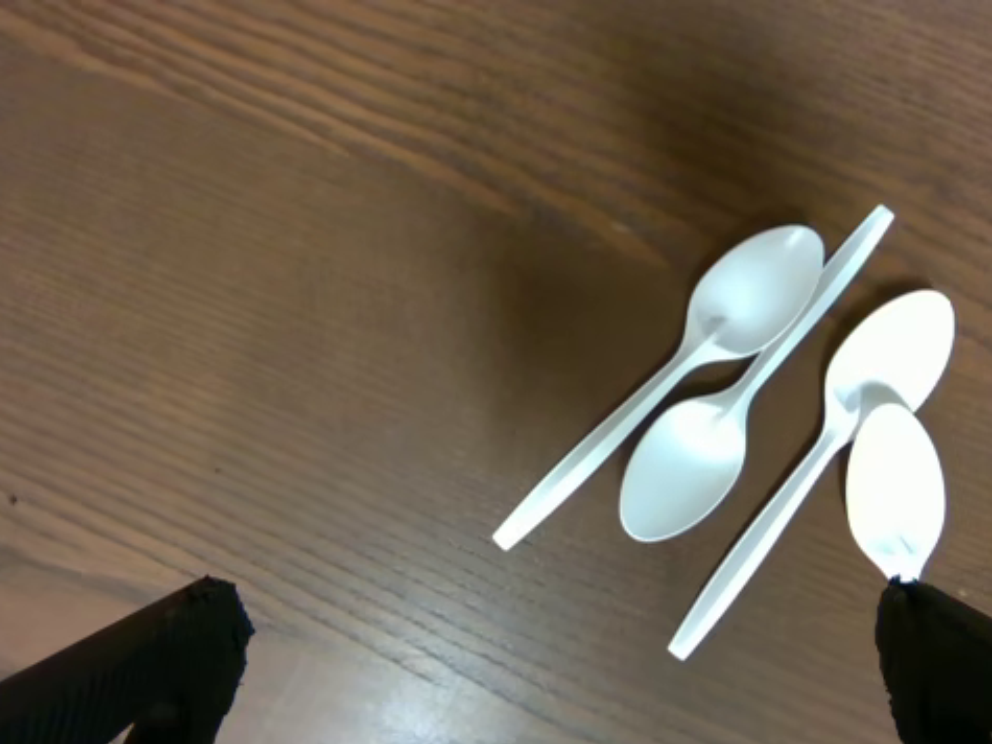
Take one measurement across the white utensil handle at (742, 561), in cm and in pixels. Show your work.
True size: about 10.5 cm
Endpoints: (674, 655), (836, 432)
Apparent size = sqrt((836 - 674)^2 + (655 - 432)^2) = 276 px
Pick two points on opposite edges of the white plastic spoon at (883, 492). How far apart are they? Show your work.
True size: about 3.6 cm
Endpoints: (846, 492), (942, 492)
Apparent size = 942 - 846 = 96 px
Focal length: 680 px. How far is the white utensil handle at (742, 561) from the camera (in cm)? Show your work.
Depth = focal length * true size / apparent size = 680 * 10.5 / 276 = 25.9 cm
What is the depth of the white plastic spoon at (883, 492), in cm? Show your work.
Depth = focal length * true size / apparent size = 680 * 3.6 / 96 = 25.5 cm
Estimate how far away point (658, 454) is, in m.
0.253
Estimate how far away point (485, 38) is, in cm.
28.4
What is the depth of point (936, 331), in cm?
25.5
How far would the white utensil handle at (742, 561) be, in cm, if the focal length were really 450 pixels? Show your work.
Depth = focal length * true size / apparent size = 450 * 10.5 / 276 = 17.1 cm
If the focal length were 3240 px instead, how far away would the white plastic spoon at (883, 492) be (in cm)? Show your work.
Depth = focal length * true size / apparent size = 3240 * 3.6 / 96 = 121.5 cm
